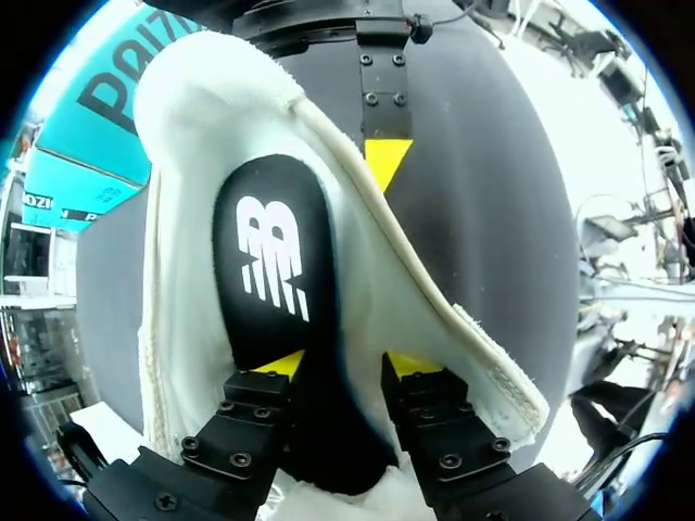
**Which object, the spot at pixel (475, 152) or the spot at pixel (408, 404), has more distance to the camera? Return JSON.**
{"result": "spot at pixel (475, 152)"}

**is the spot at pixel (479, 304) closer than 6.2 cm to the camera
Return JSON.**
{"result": false}

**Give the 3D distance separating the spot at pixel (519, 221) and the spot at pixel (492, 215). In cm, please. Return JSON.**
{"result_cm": 2.4}

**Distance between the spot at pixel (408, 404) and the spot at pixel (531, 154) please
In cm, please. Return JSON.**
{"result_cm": 19.7}

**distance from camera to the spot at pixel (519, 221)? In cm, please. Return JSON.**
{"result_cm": 12.5}

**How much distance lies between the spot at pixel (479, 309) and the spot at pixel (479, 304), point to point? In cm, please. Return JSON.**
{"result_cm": 0.3}

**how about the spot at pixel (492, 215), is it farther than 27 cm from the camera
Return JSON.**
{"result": false}

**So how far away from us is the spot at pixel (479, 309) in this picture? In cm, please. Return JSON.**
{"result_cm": 12.5}

